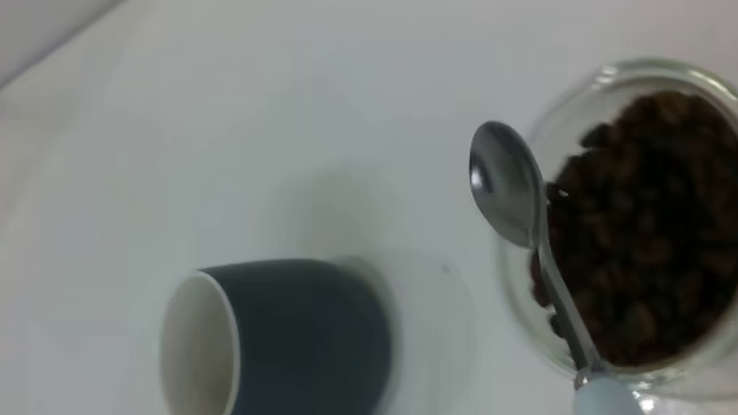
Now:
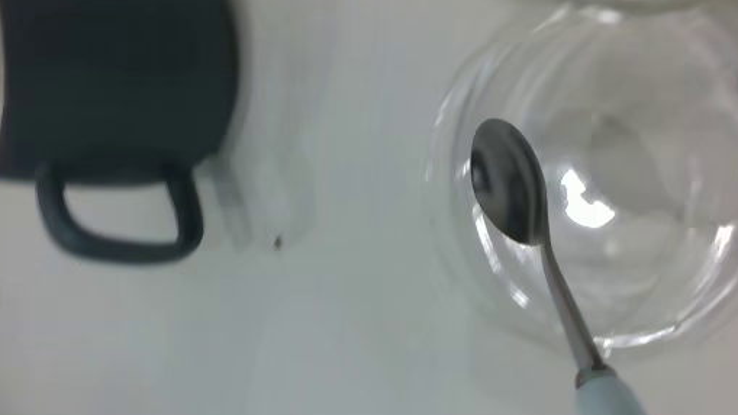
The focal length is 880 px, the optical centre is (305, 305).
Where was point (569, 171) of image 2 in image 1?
out of view
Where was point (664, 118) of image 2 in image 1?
out of view
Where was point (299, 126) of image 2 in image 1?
[440, 410]
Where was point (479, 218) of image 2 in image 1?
out of view
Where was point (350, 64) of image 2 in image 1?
[484, 372]
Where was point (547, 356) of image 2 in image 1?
out of view
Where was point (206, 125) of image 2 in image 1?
[365, 401]
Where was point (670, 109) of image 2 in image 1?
out of view
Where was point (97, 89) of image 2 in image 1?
[297, 381]
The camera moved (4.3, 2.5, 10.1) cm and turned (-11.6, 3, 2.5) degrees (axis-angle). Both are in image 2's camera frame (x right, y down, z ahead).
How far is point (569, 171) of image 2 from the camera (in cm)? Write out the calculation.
Same point in image 1: out of view, so can't triangulate
Estimated depth ≈ 22.5 cm
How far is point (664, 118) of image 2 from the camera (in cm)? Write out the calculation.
Same point in image 1: out of view, so can't triangulate
Estimated depth ≈ 20.5 cm
